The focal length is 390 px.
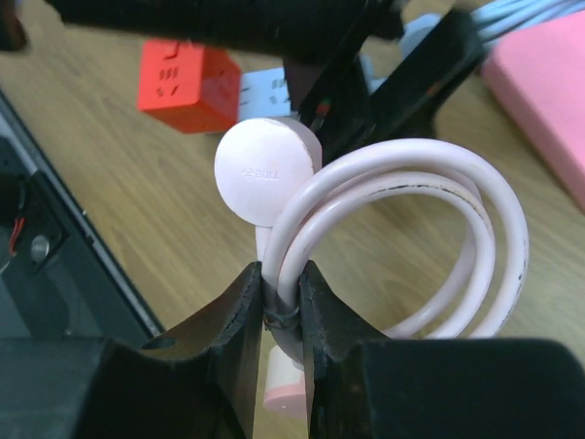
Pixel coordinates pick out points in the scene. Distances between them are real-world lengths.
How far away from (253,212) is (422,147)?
0.190ft

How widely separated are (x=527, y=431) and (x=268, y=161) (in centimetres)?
10.4

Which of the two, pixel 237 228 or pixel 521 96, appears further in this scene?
pixel 237 228

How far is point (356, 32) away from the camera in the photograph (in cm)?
16.4

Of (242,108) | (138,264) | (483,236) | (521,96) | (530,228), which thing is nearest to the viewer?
(483,236)

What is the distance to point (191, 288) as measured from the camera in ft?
1.202

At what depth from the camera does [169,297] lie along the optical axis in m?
0.375

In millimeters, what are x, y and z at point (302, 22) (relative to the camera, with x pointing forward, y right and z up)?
(160, 4, 82)

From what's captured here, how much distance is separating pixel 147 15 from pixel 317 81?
79 millimetres

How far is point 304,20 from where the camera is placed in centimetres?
16.0

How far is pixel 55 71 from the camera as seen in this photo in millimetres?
488

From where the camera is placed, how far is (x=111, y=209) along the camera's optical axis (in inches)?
16.53

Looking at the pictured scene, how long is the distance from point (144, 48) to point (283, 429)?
1.083 feet

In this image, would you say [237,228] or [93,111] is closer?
[237,228]

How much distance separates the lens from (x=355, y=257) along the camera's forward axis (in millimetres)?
309

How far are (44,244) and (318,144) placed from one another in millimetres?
440

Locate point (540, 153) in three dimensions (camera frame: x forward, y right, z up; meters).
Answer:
(0.266, 0.175, 0.047)

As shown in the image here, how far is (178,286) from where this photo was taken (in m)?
0.373

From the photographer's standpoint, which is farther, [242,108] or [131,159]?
[131,159]

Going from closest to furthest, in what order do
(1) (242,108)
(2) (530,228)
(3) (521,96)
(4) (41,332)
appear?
(3) (521,96) → (2) (530,228) → (1) (242,108) → (4) (41,332)

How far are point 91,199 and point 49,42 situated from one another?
0.778 feet

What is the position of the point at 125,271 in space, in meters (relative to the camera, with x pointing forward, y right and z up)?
(0.401, -0.174, -0.054)

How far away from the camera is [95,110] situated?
450 millimetres
